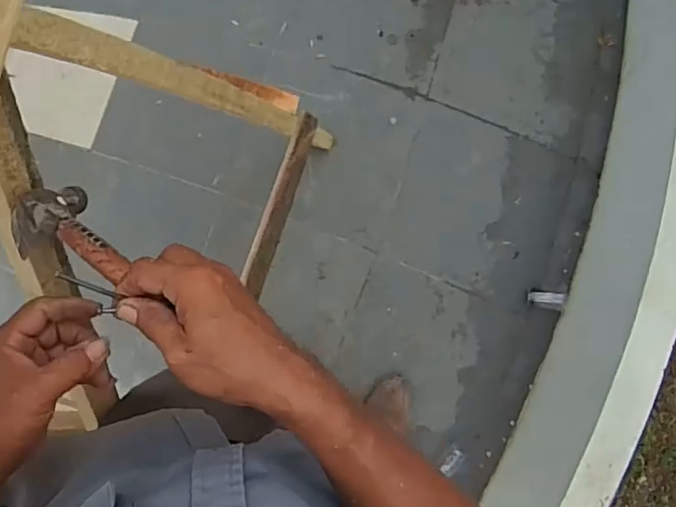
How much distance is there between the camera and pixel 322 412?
0.363 meters

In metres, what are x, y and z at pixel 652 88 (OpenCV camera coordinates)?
(0.853, -0.434, 1.354)

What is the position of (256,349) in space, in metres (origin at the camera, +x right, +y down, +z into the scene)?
(-0.050, 0.060, 0.362)

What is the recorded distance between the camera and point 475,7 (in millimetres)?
1411

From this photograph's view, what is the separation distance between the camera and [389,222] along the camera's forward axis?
1410mm

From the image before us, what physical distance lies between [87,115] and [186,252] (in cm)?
120.0

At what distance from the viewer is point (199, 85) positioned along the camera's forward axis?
0.725 m

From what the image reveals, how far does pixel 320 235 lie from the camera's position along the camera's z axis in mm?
1420

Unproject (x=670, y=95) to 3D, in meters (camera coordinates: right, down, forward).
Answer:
(0.909, -0.421, 1.347)

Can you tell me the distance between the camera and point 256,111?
3.013ft

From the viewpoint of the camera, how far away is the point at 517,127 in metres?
1.382

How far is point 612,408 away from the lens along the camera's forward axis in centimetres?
92.2

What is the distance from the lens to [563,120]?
1386 millimetres
